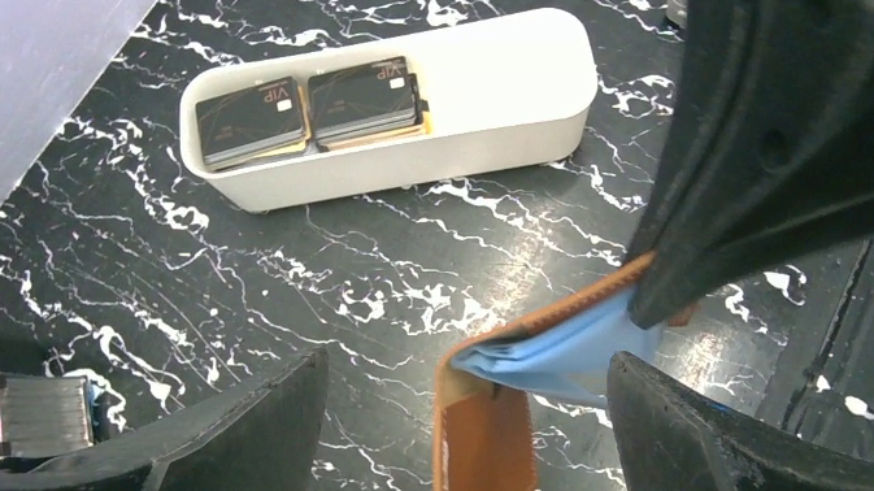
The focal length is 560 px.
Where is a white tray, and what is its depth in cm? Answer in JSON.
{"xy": [508, 70], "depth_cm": 53.3}
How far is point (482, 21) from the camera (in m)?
0.555
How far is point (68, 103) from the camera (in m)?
0.556
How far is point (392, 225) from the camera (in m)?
0.506
